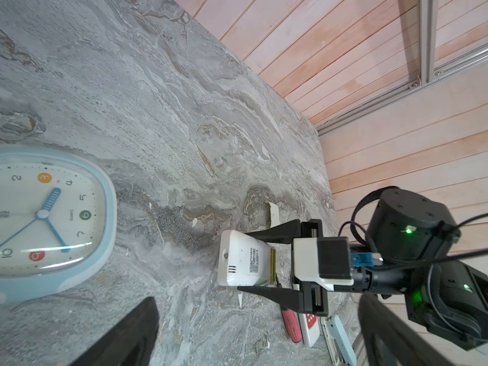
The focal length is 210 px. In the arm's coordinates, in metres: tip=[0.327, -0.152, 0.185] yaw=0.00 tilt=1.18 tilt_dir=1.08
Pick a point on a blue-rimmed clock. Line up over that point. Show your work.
Blue-rimmed clock: pixel (34, 218)
Where the gripper would land: (116, 307)
Error right in the image ≈ -0.079 m
Error up in the image ≈ 0.053 m
Image right, in the arm's axes = (cos(yaw), sin(yaw)) = (cos(0.00), sin(0.00)) = (1.000, 0.000)
Image up, in the arm's axes = (-sin(yaw), cos(yaw)) = (0.000, 1.000)
Move = error right · image right + error up · image up = -0.079 · (1.000, 0.000) + 0.053 · (0.000, 1.000) = (-0.079, 0.053) m
Target = tip + move = (0.327, -0.152) + (-0.079, 0.053) = (0.248, -0.099) m
Length of the move = √((-0.079)² + 0.053²) = 0.095 m
Already lined up (within 0.02 m)? 0.095 ≥ 0.02, so no
